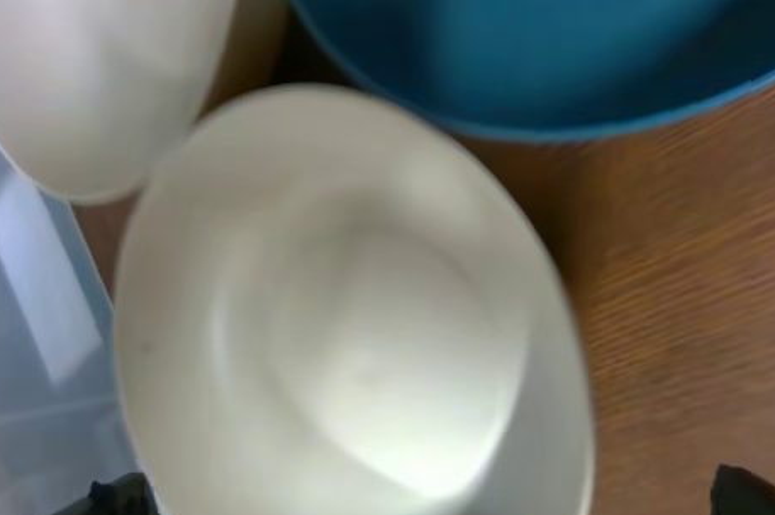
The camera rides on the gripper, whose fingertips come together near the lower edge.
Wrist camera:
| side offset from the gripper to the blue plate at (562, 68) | right: 4.5 cm |
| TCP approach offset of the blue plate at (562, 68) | 11.9 cm |
